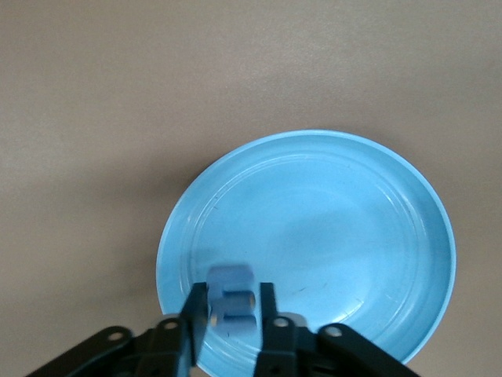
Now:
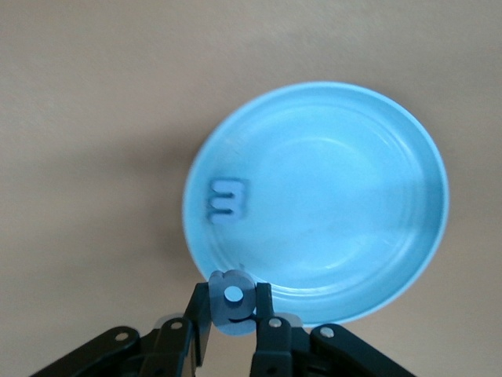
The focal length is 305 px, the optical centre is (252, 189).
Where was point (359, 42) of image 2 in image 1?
[343, 83]
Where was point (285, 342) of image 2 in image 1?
on the gripper
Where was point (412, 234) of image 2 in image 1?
[418, 288]
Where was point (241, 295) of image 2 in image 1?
moved
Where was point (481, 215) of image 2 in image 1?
[494, 262]
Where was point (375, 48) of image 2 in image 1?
[360, 88]
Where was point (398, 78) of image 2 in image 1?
[388, 118]
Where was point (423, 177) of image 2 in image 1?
[426, 226]
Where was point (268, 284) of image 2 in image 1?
on the gripper
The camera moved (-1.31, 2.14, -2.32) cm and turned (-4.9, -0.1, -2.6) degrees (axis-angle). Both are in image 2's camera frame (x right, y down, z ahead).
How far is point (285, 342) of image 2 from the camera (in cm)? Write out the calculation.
Match in image 1: it moves with the camera, so can't triangulate
Depth by eye ≈ 10.5 cm
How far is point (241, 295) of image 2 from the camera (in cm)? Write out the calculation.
Match in image 1: it moved, so can't triangulate
Depth by eye ≈ 15.1 cm
